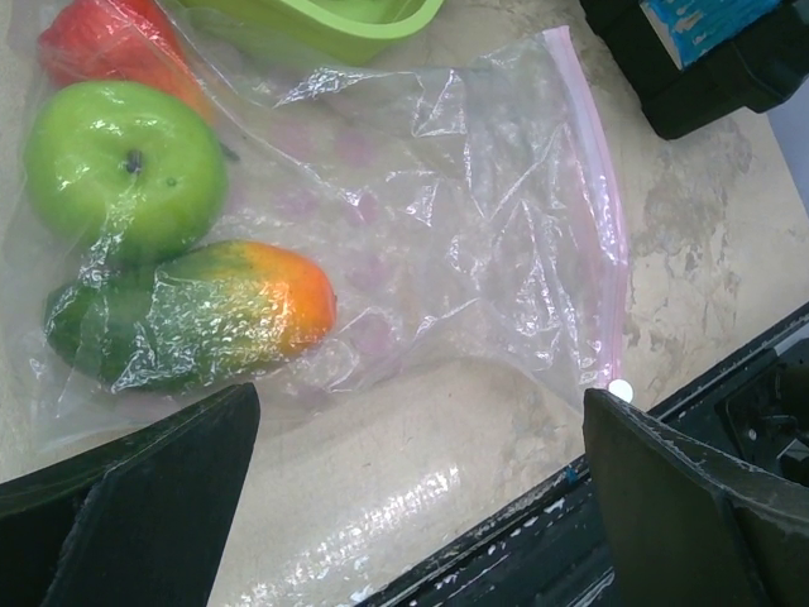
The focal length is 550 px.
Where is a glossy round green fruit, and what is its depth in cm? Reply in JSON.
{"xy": [124, 152], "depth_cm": 21.4}
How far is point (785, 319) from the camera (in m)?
0.586
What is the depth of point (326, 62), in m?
0.296
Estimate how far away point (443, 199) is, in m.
0.299
